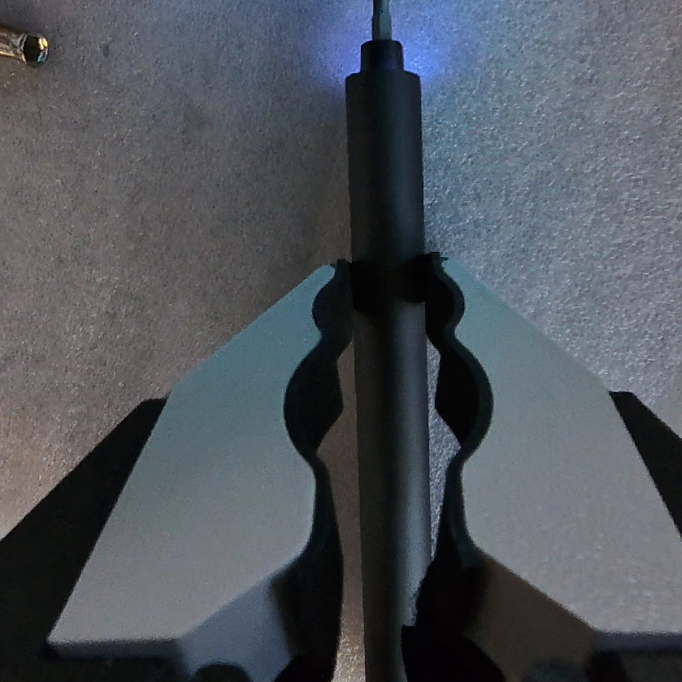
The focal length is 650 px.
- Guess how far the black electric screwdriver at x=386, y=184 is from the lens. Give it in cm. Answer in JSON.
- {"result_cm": 13.5}
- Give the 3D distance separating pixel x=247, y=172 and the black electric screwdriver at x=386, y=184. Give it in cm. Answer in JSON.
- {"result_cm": 4.1}
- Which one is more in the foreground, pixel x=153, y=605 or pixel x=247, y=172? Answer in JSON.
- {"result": "pixel x=153, y=605"}
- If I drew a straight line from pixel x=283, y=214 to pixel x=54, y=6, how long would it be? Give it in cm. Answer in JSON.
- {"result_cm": 7.8}
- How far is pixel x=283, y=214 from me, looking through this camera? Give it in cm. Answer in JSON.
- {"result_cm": 15.9}
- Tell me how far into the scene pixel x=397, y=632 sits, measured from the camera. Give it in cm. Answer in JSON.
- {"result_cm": 14.6}
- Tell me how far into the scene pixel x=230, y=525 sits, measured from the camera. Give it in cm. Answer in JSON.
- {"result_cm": 7.7}
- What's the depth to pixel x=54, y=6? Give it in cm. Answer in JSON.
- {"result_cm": 16.8}
